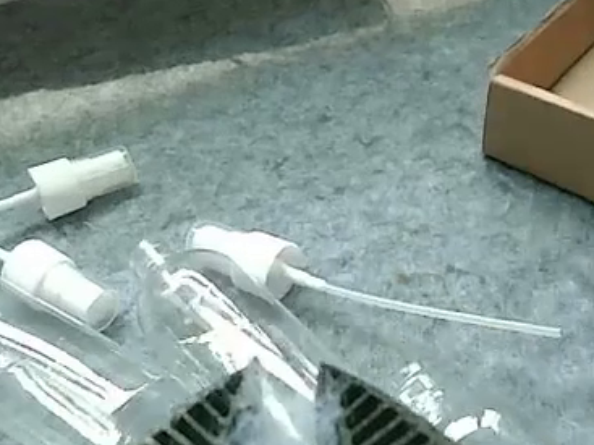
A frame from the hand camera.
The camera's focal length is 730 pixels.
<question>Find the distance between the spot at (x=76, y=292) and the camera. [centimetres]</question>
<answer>26.1 cm.</answer>
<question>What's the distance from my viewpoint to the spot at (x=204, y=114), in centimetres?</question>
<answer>35.3 cm.</answer>
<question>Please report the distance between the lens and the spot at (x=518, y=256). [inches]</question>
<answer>10.9 in.</answer>
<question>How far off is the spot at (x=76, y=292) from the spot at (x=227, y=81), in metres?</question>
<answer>0.152 m.</answer>
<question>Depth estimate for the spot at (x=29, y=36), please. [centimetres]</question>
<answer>41.3 cm.</answer>
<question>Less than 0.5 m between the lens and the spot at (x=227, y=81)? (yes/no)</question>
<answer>Yes.</answer>
